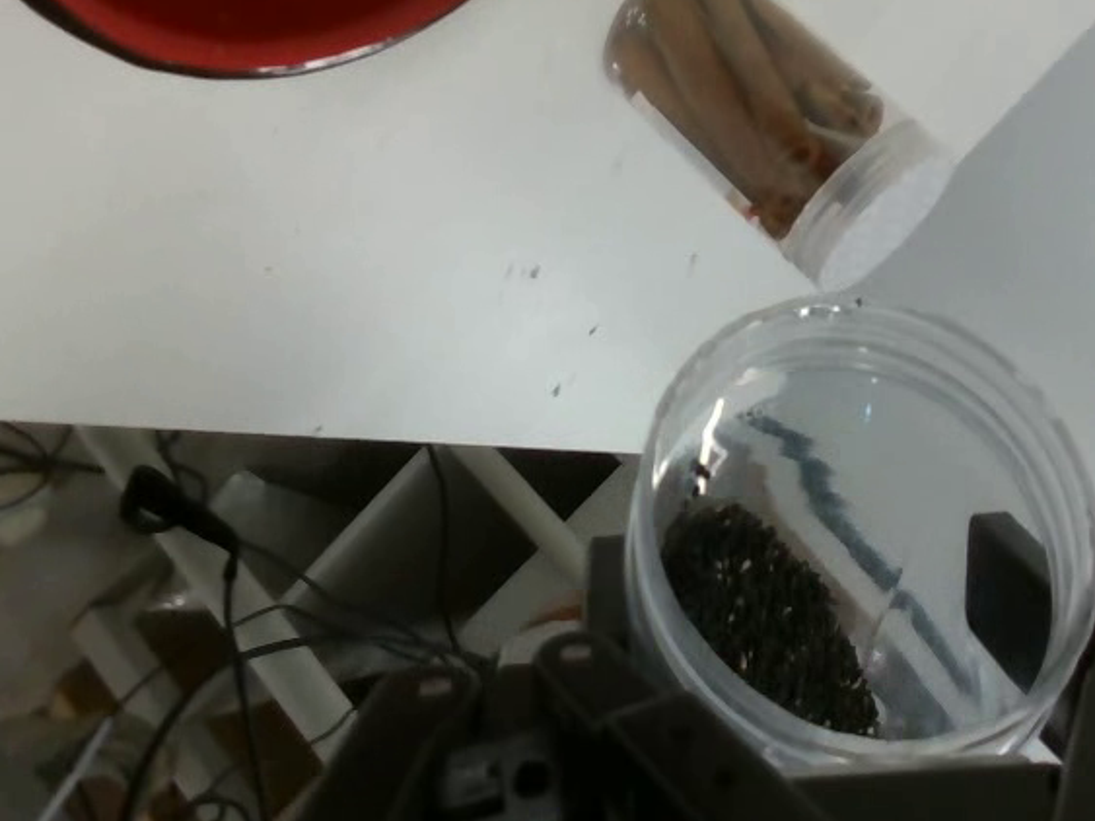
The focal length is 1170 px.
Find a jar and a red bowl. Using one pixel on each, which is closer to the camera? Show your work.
Jar: pixel (819, 160), depth ≈ 39.1 cm
Red bowl: pixel (197, 20), depth ≈ 22.8 cm
Depths: 22.8 < 39.1
Closer: red bowl
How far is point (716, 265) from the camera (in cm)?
67.1
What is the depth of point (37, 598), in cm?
141.2
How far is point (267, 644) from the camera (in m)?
0.816
